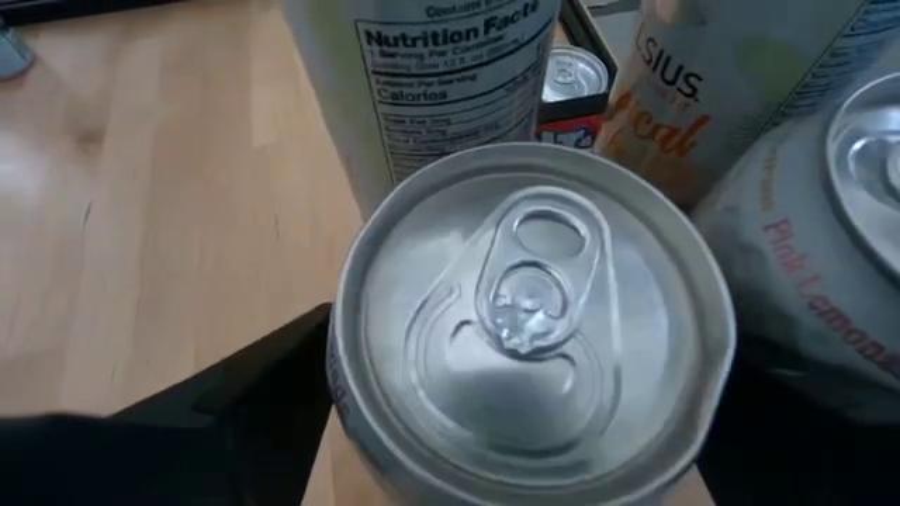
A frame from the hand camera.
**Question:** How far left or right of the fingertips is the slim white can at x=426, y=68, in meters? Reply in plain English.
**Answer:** The sideways correction needed to align the end effector with the slim white can at x=426, y=68 is 0.015m left.

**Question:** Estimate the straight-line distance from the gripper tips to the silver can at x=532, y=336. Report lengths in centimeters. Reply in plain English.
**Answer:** The distance from the fingertips to the silver can at x=532, y=336 is 4.0cm.

